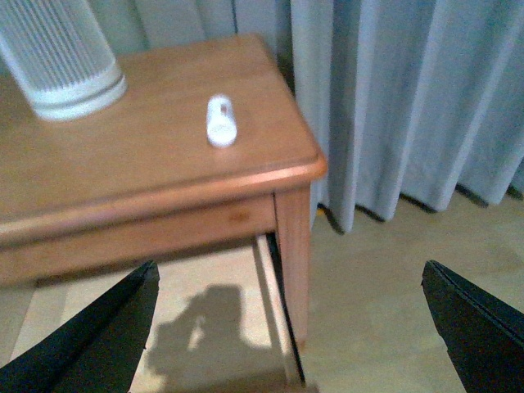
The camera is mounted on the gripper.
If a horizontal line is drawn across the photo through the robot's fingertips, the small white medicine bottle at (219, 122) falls above it.
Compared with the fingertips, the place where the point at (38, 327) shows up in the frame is lower.
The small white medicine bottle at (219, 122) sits 25 cm from the gripper's fingertips.
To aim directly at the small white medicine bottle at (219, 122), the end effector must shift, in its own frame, down.
